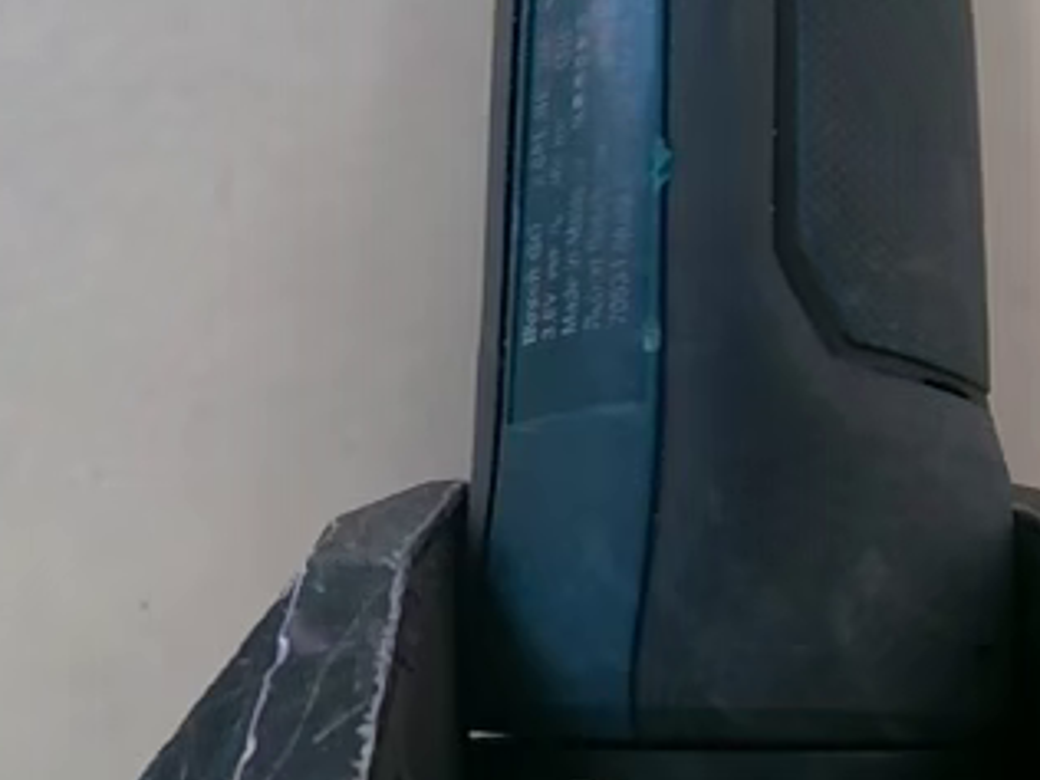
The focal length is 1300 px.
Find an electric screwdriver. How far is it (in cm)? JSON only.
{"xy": [742, 663], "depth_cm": 7.4}
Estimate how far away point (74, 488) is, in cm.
10.9
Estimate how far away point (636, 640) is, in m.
0.074
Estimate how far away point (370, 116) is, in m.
0.115
